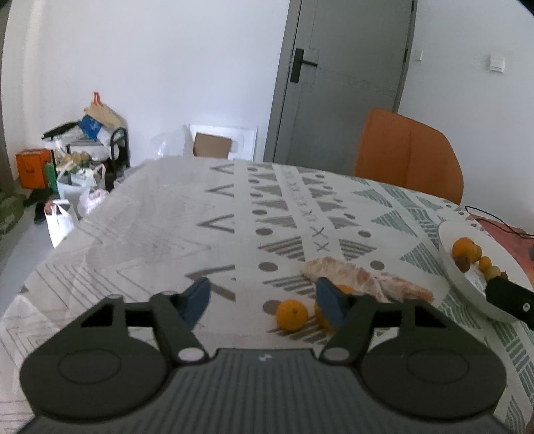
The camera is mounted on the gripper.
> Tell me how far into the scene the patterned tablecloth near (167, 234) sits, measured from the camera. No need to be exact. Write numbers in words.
twenty-five centimetres
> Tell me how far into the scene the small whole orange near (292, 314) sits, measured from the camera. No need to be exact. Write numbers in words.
seventeen centimetres
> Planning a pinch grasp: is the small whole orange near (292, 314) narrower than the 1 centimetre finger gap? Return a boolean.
false
